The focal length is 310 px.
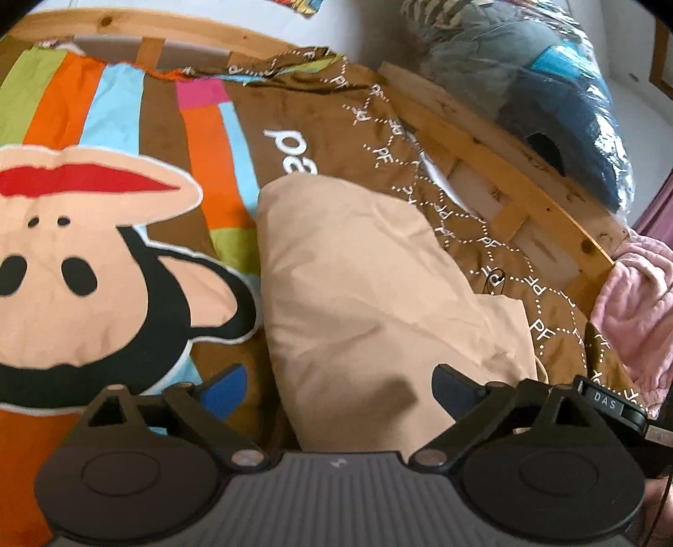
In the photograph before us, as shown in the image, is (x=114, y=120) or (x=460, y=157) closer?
(x=114, y=120)

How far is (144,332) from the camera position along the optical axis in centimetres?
18.4

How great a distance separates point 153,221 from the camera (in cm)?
26.2

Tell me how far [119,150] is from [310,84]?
1.245 feet

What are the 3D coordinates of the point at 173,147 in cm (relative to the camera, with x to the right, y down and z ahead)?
(-21.3, -18.2, 32.4)

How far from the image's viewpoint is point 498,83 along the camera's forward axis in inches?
16.68

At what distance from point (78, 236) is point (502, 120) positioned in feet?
2.142

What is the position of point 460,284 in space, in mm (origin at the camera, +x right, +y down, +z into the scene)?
(131, -8, 331)

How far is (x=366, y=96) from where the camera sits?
0.521 meters

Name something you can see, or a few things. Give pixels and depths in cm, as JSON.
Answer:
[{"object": "beige garment", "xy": [357, 285], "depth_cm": 23.0}]

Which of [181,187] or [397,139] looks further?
[397,139]

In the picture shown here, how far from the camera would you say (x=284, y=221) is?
263mm

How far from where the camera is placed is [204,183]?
33.5 centimetres

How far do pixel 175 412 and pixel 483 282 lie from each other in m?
0.386

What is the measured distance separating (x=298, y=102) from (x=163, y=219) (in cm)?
36.2

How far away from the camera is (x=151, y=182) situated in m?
0.284

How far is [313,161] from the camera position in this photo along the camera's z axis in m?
0.457
